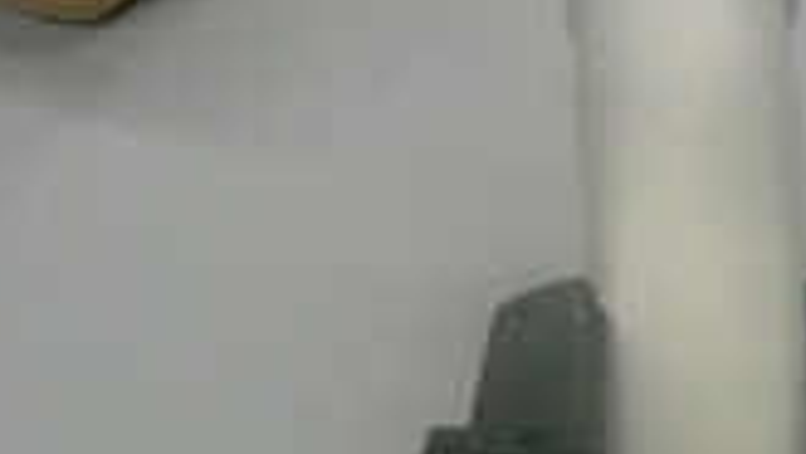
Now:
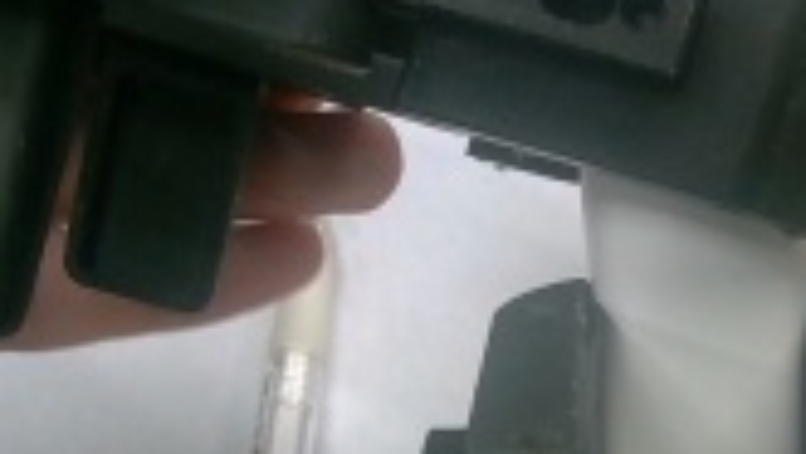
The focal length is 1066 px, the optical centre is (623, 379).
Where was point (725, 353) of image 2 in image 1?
moved
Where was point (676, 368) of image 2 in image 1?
moved
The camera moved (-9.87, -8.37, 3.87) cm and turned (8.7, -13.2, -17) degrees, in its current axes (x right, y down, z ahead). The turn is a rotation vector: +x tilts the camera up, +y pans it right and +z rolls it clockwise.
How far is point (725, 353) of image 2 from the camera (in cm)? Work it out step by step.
Same point in image 1: it moved, so can't triangulate
Estimated depth ≈ 8.9 cm
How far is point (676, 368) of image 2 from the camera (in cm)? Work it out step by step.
Same point in image 1: it moved, so can't triangulate
Estimated depth ≈ 8.8 cm
